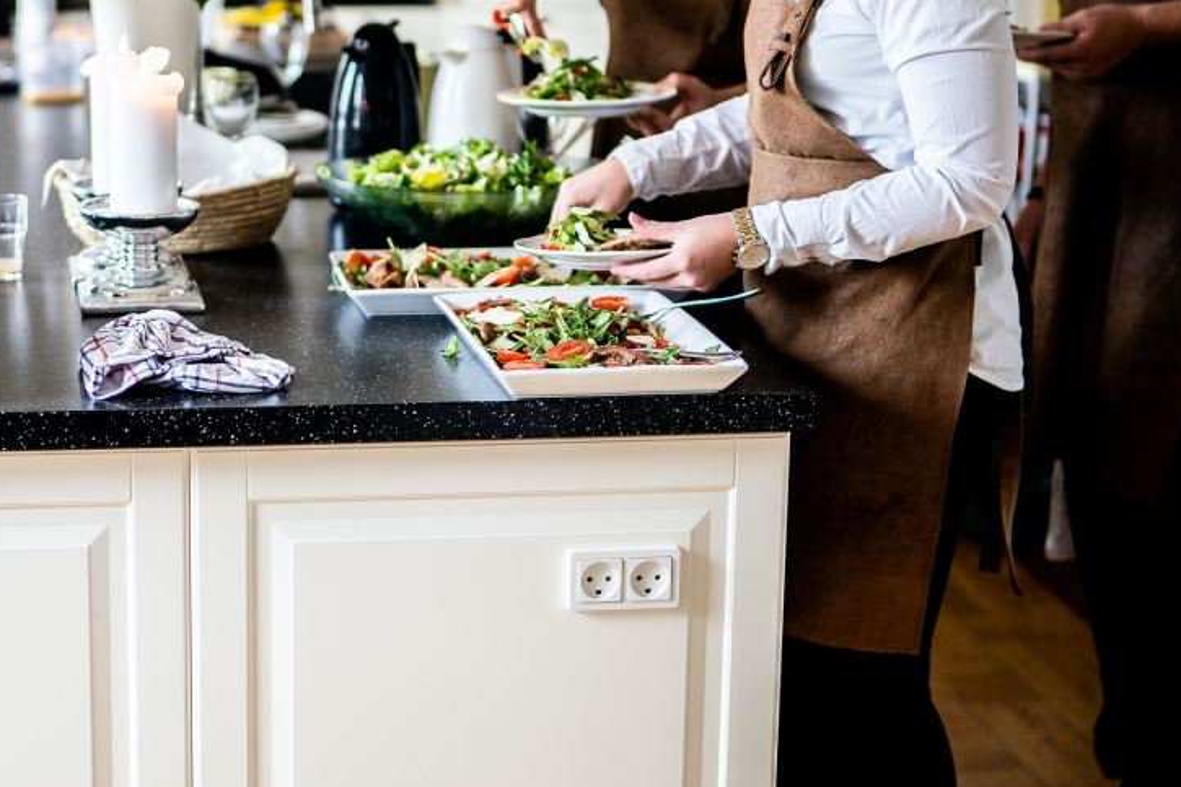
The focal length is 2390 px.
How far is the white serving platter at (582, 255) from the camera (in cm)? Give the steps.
Edge pixels: (511, 247), (662, 257)
Real size ≈ 16.6 cm
Size in pixels = √((662 − 511)² + (257 − 247)²) = 151 px
Distance = focal length × real size ÷ size in pixels = 2390 × 16.6 ÷ 151 = 262.7 cm
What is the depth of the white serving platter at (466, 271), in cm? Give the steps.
Edge pixels: (331, 289), (592, 274)
Real size ≈ 28.8 cm
Size in pixels = √((592 − 331)² + (289 − 274)²) = 261 px
Distance = focal length × real size ÷ size in pixels = 2390 × 28.8 ÷ 261 = 263.7 cm
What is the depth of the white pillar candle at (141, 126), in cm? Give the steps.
Edge pixels: (121, 37), (121, 214)
Real size ≈ 19.7 cm
Size in pixels = 214 − 37 = 177 px
Distance = focal length × real size ÷ size in pixels = 2390 × 19.7 ÷ 177 = 266.0 cm
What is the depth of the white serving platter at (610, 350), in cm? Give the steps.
Edge pixels: (438, 297), (746, 370)
Real size ≈ 30.8 cm
Size in pixels = √((746 − 438)² + (370 − 297)²) = 317 px
Distance = focal length × real size ÷ size in pixels = 2390 × 30.8 ÷ 317 = 232.2 cm
